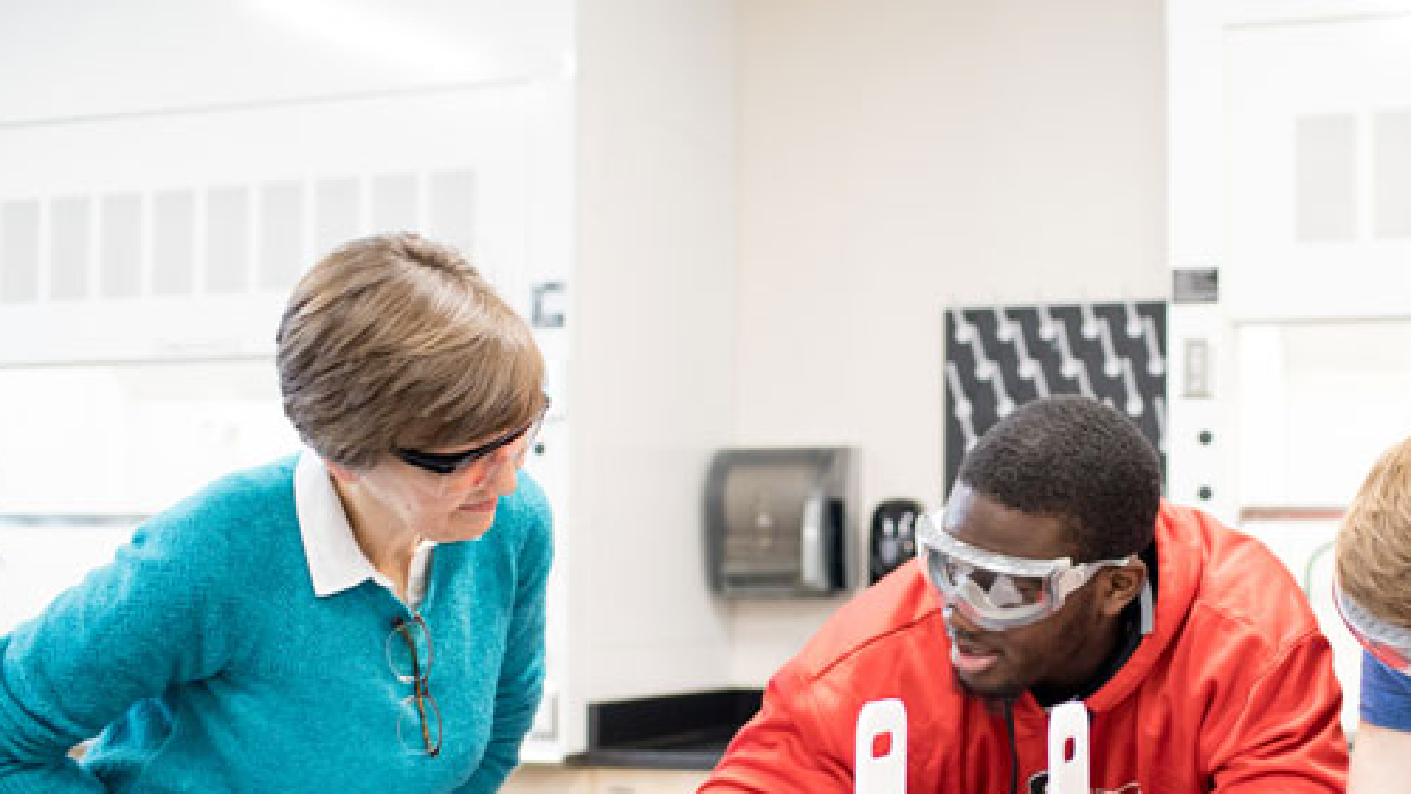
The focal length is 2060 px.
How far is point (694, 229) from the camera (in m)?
3.794
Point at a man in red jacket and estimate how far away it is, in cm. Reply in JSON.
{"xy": [1099, 640], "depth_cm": 205.4}
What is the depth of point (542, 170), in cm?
337.0
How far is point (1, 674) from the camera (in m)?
1.831
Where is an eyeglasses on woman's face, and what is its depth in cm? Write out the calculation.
Location: (480, 451)
Edge pixels: (395, 457), (539, 432)
Size in pixels = √((539 − 395)² + (457 − 432)²) = 146 px
Physical size ≈ 13.5 cm
Distance = focal length × physical size ÷ size in pixels = 2060 × 13.5 ÷ 146 = 190.5 cm
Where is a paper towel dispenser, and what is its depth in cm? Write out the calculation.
Location: (778, 522)
Edge pixels: (730, 595), (829, 449)
Size in pixels = √((829 − 730)² + (595 − 449)²) = 176 px
Physical size ≈ 32.3 cm
Distance = focal length × physical size ÷ size in pixels = 2060 × 32.3 ÷ 176 = 378.1 cm
